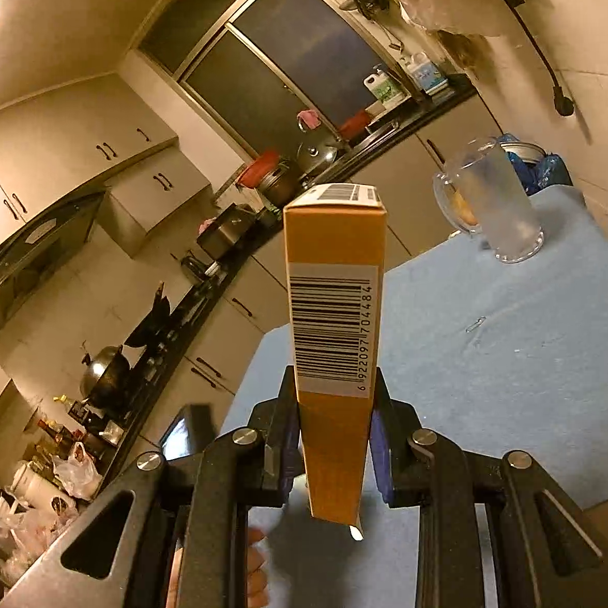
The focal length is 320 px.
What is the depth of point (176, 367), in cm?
113.0
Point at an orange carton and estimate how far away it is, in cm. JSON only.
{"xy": [335, 319], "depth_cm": 8.4}
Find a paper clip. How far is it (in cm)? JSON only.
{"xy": [476, 324], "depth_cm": 35.3}
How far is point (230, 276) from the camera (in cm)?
157.4
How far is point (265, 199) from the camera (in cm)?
171.5
